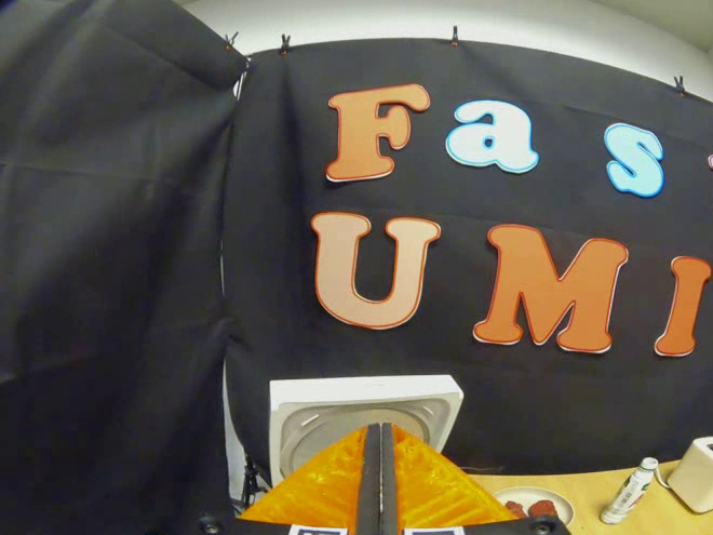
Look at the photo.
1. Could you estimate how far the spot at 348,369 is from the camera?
86.2 centimetres
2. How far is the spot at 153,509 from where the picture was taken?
55.0 centimetres
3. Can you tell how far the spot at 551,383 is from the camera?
70.1 centimetres
